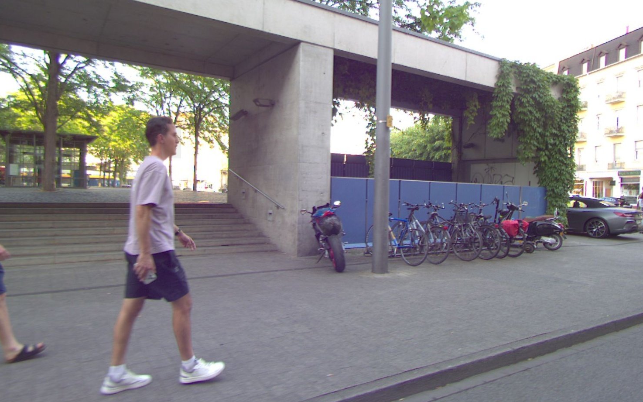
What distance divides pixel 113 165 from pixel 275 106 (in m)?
6.60

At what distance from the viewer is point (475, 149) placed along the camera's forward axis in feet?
52.5

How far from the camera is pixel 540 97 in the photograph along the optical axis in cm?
1276

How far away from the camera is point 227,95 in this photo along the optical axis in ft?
38.7

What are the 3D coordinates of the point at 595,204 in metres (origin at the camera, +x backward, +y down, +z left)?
(-15.24, 0.13, -9.62)

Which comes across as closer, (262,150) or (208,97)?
(262,150)

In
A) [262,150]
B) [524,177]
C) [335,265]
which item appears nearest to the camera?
[335,265]

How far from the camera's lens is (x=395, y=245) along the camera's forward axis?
8495 millimetres

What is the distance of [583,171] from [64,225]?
207ft

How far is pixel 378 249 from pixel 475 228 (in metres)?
2.60

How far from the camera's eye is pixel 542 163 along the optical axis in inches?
534

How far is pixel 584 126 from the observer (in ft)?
188

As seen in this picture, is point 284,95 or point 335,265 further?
point 284,95

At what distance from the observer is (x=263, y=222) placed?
9830 millimetres

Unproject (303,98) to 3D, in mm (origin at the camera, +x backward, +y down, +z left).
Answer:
(-8668, -1994, 368)

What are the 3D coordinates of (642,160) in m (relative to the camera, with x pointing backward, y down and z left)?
(-48.80, -4.35, -36.15)

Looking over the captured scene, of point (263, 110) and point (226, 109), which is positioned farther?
point (226, 109)

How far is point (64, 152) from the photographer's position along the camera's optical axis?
4236 cm

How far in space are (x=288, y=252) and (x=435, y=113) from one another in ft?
40.9

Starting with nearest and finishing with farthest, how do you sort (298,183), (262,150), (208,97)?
(298,183) < (262,150) < (208,97)

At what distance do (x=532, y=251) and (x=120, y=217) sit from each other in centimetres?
952

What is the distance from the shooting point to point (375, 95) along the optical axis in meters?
7.28

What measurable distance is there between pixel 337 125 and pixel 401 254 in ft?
13.2
